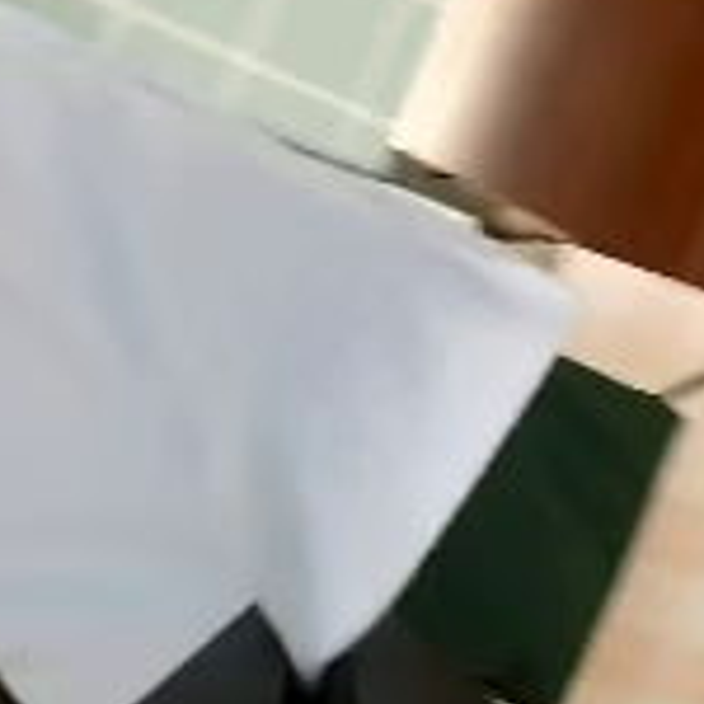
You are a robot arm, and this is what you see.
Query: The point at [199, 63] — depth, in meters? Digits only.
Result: 0.463
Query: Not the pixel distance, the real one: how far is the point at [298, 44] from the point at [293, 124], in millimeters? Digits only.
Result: 34
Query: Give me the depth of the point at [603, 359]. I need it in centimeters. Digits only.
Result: 53.6
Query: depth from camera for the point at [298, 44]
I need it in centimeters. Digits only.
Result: 47.5
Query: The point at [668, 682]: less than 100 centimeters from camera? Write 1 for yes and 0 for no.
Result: 1
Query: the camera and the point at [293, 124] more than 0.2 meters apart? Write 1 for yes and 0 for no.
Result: 1
